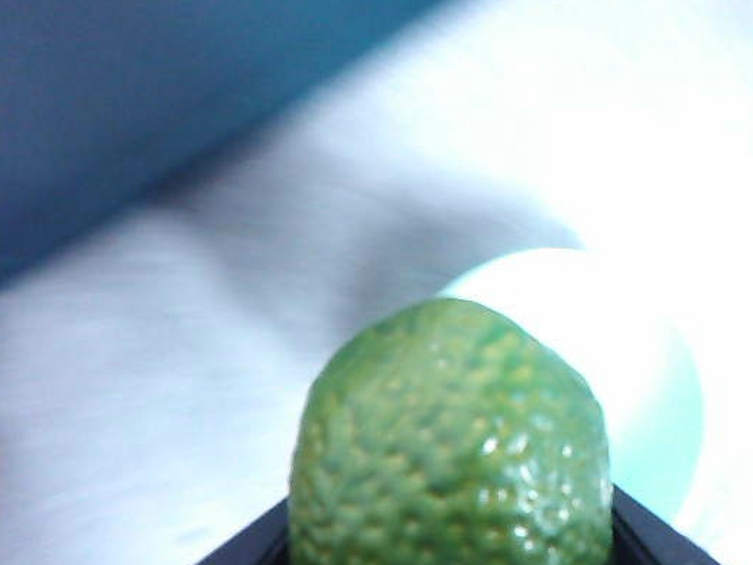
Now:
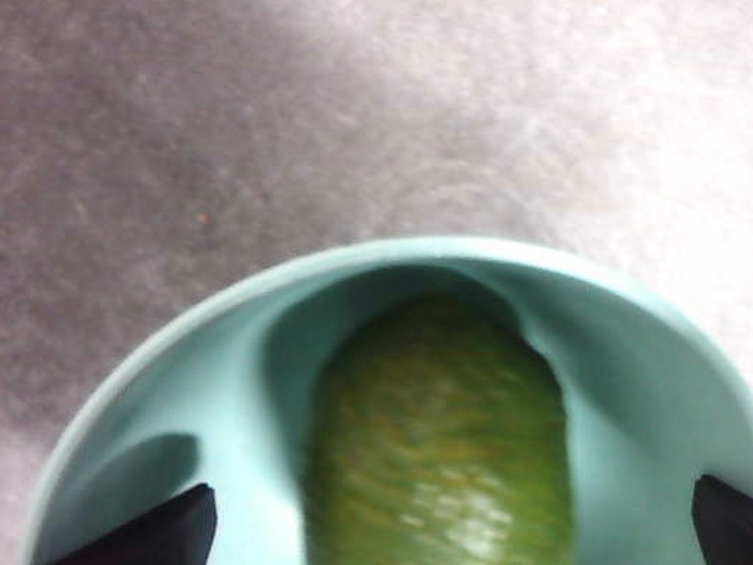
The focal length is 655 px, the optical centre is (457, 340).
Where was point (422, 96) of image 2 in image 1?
[557, 224]
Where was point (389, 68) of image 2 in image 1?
[544, 209]
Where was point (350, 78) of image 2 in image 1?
[525, 211]
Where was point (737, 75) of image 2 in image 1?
[707, 240]
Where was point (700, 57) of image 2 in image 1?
[689, 228]
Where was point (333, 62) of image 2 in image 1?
[519, 203]
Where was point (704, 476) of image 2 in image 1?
on the gripper
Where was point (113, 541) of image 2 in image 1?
on the gripper
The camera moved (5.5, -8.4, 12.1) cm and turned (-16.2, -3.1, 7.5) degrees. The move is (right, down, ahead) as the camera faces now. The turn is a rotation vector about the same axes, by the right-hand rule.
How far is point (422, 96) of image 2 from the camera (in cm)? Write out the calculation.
In image 1: (557, 224)
Lens distortion: small
With the camera's turn undone = (557, 224) rotated by (16.2, 3.1, -7.5) degrees = (575, -1)
Disparity in x = 575 - 422 = 153 px
Pixels from centre = 575 - 457 = 118 px
Depth = (focal length · move right - pixels from centre · move ahead) / disparity = (655 · 5.5 - 118 · 12.1) / 153 = (3602.5 - 1427.8) / 153 = 2174.7 / 153 = 14.2 cm
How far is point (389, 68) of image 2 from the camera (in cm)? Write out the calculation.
In image 1: (544, 209)
Lens distortion: small
With the camera's turn undone = (544, 209) rotated by (16.2, 3.1, -7.5) degrees = (559, -17)
Disparity in x = 559 - 389 = 170 px
Pixels from centre = 559 - 457 = 102 px
Depth = (focal length · move right - pixels from centre · move ahead) / disparity = (655 · 5.5 - 102 · 12.1) / 170 = (3602.5 - 1234.2) / 170 = 2368.3 / 170 = 13.9 cm
